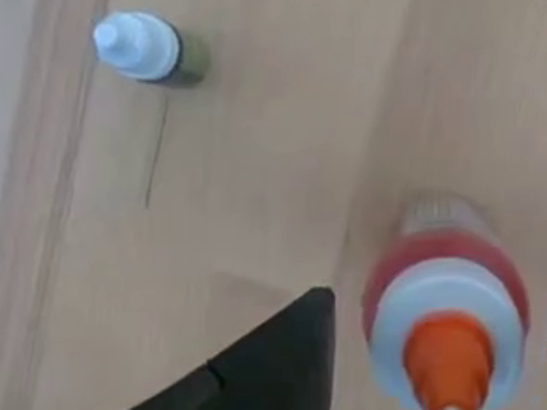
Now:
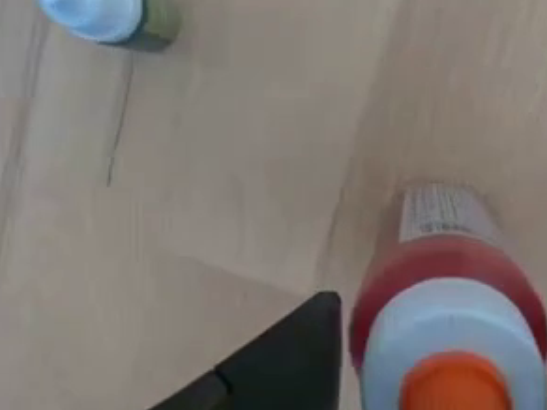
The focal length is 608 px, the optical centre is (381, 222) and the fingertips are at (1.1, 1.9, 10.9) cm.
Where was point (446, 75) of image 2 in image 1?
[441, 100]
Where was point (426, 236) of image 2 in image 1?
[424, 229]
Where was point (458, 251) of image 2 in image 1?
[452, 238]
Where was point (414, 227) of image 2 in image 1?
[415, 225]
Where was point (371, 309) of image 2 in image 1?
[377, 292]
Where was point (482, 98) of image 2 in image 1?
[474, 119]
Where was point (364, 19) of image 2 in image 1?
[367, 55]
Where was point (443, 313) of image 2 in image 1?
[433, 283]
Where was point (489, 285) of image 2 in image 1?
[473, 263]
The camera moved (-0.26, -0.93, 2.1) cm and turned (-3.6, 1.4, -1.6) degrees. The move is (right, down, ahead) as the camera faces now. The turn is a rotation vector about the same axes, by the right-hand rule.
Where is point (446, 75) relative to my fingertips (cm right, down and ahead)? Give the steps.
In image 1: (441, 100)
Lens distortion: small, but the point shifts too little to triangulate reliably
Depth ≈ 16.9 cm
Right of the camera = (x - centre x) * depth / focal length = (446 - 381) * 16.9 / 608 = 1.8 cm
Down from the camera = (y - centre y) * depth / focal length = (75 - 222) * 16.9 / 608 = -4.1 cm
Offset = (right, down, depth) - fingertips = (1.8, -4.1, 16.9) - (1.1, 1.9, 10.9) = (0.7, -6.0, 6.0) cm
Would closing now pinch that exact spot? no
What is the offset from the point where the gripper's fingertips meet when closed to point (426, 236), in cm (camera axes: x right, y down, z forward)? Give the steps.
In image 1: (424, 229)
Lens distortion: small
With the camera's turn undone = (424, 229) rotated by (3.6, -1.4, 1.6) degrees = (409, 192)
Shift in y = 192 - 236 = -44 px
Pixels from centre = 192 - 222 = -30 px
Depth = (focal length * move down - pixels from centre * move ahead) / shift = (608 * (-0.93) - (-30) * 2.1) / (-44) = (-565.44 - (-63)) / (-44) = -502.44 / (-44) = 11.4 cm
Right of the camera = (x - centre x) * depth / focal length = (426 - 381) * 11.4 / 608 = 0.8 cm
Down from the camera = (y - centre y) * depth / focal length = (236 - 222) * 11.4 / 608 = 0.3 cm
Offset = (right, down, depth) - fingertips = (0.8, 0.3, 11.4) - (1.1, 1.9, 10.9) = (-0.3, -1.6, 0.5) cm
Would closing now pinch that exact spot? maybe
